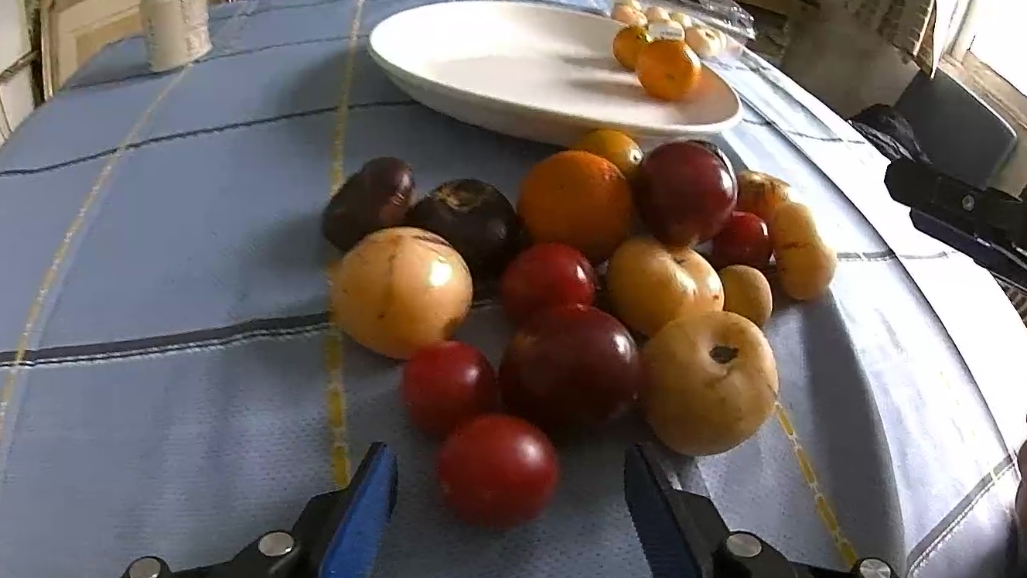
Q: ok so the red tomato at (499, 468) and the pale drink can at (174, 22), which one is further away from the camera in this shot
A: The pale drink can
Q: Give the depth of the white oval plate at (510, 59) relative to the camera. [cm]
A: 32.4 centimeters
Q: Jaw opening for the red tomato at (499, 468)? [cm]
A: 3.0 centimeters
